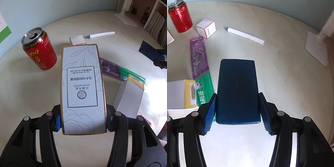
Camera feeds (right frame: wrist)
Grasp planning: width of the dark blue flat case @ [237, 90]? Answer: Around 50 mm
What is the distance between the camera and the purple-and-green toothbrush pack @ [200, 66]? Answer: Around 215 mm
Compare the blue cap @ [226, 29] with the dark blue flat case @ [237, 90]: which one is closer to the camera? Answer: The dark blue flat case
